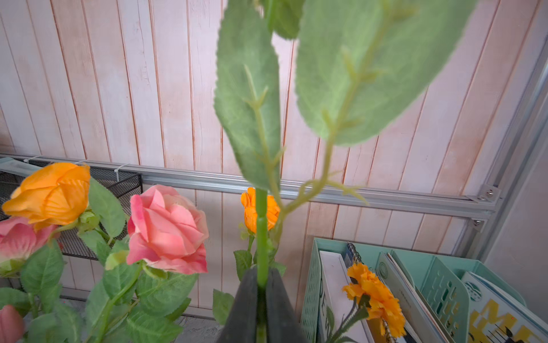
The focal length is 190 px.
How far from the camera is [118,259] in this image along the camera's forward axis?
5.91 inches

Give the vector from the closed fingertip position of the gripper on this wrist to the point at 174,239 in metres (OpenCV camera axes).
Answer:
(-0.072, 0.002, 0.058)

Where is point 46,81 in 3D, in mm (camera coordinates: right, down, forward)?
(-516, -196, 456)

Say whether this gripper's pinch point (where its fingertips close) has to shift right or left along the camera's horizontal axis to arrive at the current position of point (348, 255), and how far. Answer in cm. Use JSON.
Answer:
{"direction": "right", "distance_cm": 17.0}

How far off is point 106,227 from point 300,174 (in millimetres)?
361

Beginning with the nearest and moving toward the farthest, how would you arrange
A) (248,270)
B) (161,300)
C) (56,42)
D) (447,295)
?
(248,270), (161,300), (447,295), (56,42)

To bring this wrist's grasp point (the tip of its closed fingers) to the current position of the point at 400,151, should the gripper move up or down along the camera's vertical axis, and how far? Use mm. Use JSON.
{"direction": "up", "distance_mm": 86}

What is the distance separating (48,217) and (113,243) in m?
0.063

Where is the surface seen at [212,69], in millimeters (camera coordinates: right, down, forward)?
(-108, -198, 410)

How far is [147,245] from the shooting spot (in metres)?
0.145

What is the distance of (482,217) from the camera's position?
389 mm

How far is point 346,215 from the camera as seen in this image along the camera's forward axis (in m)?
0.463

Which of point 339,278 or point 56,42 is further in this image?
point 56,42

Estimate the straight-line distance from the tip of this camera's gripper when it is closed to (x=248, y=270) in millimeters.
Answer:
10

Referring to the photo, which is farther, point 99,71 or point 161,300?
point 99,71

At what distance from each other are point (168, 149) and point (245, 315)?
1.588ft

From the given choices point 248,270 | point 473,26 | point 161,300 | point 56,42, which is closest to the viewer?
point 248,270

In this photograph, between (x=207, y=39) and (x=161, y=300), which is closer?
(x=161, y=300)

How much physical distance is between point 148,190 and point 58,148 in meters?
0.561

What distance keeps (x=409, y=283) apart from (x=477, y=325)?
15.1 centimetres

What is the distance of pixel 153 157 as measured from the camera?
49.2 cm

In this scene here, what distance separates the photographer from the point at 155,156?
49.1cm

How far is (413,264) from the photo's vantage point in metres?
0.409

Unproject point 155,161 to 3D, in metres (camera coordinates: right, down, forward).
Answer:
(-0.277, -0.019, 0.494)

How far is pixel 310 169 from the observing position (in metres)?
0.448

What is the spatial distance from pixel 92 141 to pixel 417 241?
2.733ft

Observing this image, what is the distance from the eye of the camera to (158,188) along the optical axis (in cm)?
17.8
